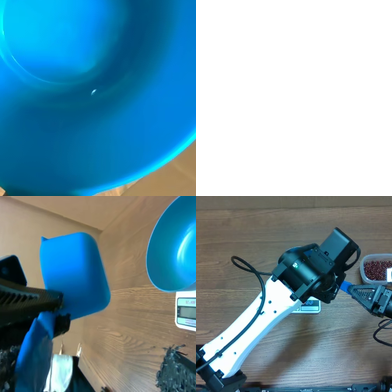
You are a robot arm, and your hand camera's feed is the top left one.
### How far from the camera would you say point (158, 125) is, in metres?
About 0.076 m.

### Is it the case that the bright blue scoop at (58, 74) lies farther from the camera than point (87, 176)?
Yes.

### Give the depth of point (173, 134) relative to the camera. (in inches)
About 2.8 in.

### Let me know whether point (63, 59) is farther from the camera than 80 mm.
Yes.

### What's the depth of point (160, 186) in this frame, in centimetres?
About 79.4 cm.

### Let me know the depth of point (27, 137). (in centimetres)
About 8.5 cm.

